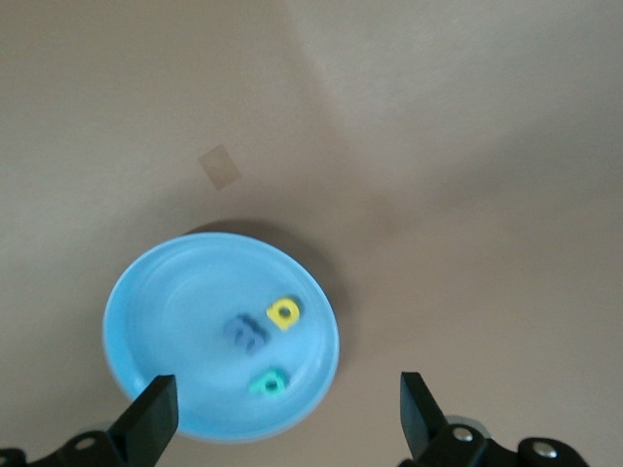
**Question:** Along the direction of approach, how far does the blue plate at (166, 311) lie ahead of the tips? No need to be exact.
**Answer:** 17 centimeters

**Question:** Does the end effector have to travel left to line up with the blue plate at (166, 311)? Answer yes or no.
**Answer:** yes

